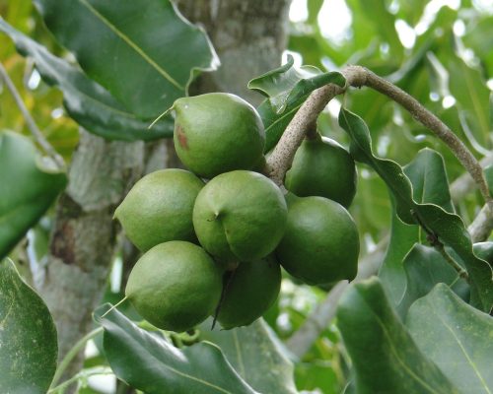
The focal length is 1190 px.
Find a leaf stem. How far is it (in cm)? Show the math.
Position in the image: (73, 354)
Endpoints: (50, 386), (98, 327)
Size in the image = sqrt((98 - 50)^2 + (386 - 327)^2) = 76 px
True size ≈ 3.2 cm
Distance from the camera = focal length * true size / size in the image = 1190 * 3.2 / 76 = 50.1 cm
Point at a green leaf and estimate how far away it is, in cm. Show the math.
Position in the image: (406, 233)
Endpoints: (390, 300), (436, 153)
Size in the image = sqrt((436 - 390)^2 + (300 - 153)^2) = 154 px
True size ≈ 6.5 cm
Distance from the camera = focal length * true size / size in the image = 1190 * 6.5 / 154 = 50.2 cm
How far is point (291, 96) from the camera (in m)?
0.422
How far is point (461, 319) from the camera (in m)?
0.405
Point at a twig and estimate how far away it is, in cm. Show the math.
Position in the image: (307, 122)
Endpoints: (267, 172), (352, 66)
Size in the image = sqrt((352 - 267)^2 + (172 - 66)^2) = 136 px
True size ≈ 4.8 cm
Distance from the camera = focal length * true size / size in the image = 1190 * 4.8 / 136 = 42.0 cm
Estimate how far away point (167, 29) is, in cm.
55.5
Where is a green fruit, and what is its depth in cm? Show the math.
Position in the image: (175, 286)
Endpoints: (125, 295), (221, 278)
Size in the image = sqrt((221 - 125)^2 + (295 - 278)^2) = 97 px
True size ≈ 3.2 cm
Distance from the camera = focal length * true size / size in the image = 1190 * 3.2 / 97 = 39.3 cm
